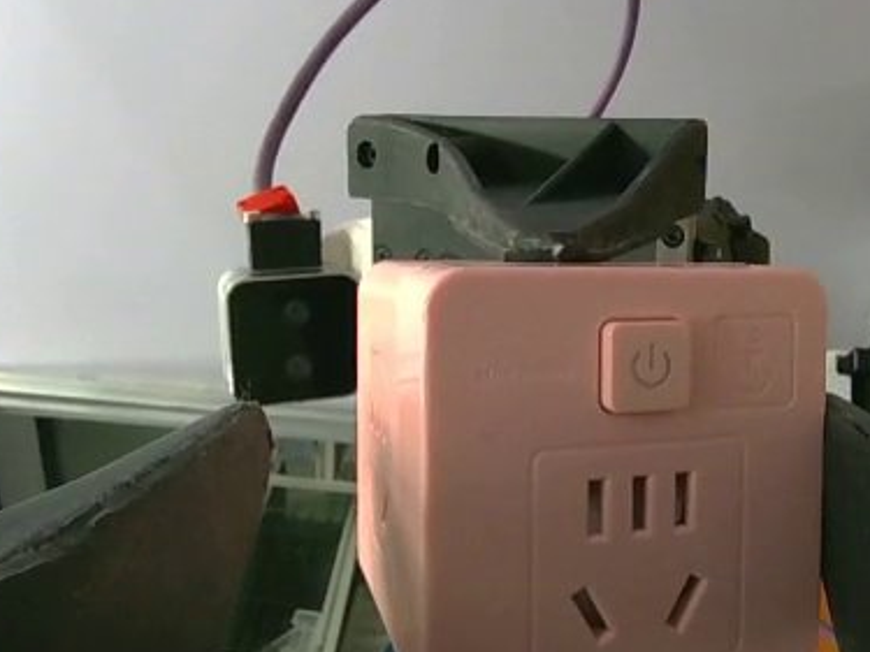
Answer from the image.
Would cropping away the left half of this picture keep the pink square socket block at (592, 437) in view?
A: yes
B: no

A: yes

If the pink square socket block at (592, 437) must end up exactly halfway across the photo, which way does it travel, left or right?
A: left
B: right

A: left

